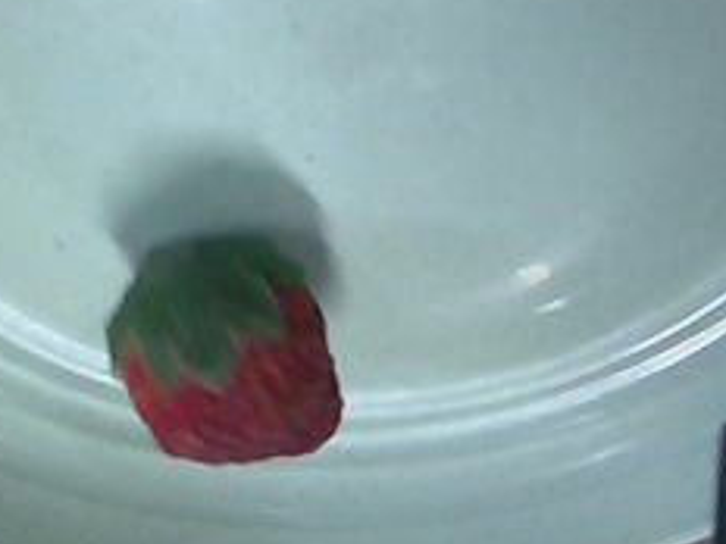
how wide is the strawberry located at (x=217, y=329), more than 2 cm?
yes
